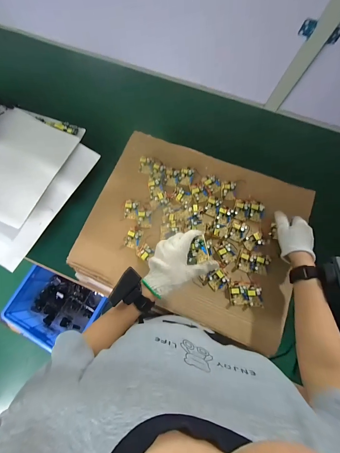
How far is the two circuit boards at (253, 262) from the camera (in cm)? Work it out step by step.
Edge pixels: (237, 259), (268, 264)
Actual size ≈ 7.5 cm
Size in the image = √((268 - 237)² + (264 - 259)²) = 31 px
Focal length ≈ 210 px
Depth = focal length × actual size / size in the image = 210 × 7.5 / 31 = 50.8 cm
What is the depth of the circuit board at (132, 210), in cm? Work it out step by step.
Edge pixels: (131, 199), (131, 219)
Actual size ≈ 5.0 cm
Size in the image = 219 - 199 = 20 px
Depth = focal length × actual size / size in the image = 210 × 5.0 / 20 = 52.5 cm
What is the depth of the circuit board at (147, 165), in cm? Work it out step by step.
Edge pixels: (146, 156), (146, 173)
Actual size ≈ 4.6 cm
Size in the image = 173 - 156 = 17 px
Depth = focal length × actual size / size in the image = 210 × 4.6 / 17 = 56.8 cm
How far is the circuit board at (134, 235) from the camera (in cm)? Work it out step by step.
Edge pixels: (137, 225), (129, 248)
Actual size ≈ 5.8 cm
Size in the image = √((137 - 129)² + (248 - 225)²) = 24 px
Depth = focal length × actual size / size in the image = 210 × 5.8 / 24 = 50.8 cm
